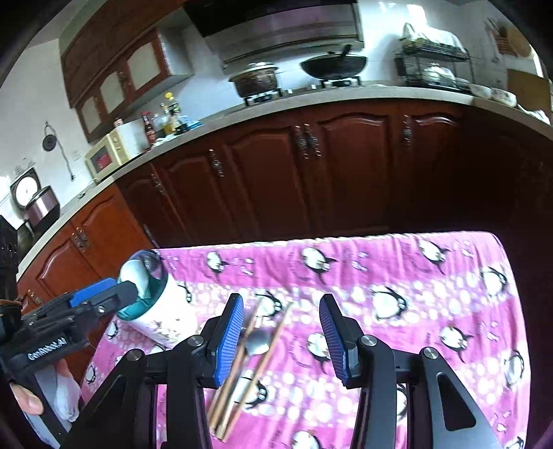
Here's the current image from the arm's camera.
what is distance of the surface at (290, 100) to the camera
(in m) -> 0.724
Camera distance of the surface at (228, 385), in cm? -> 22.5
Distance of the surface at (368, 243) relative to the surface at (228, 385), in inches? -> 11.6
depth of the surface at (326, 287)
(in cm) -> 31.5
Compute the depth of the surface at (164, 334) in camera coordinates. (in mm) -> 273
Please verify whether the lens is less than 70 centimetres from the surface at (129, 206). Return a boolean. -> false
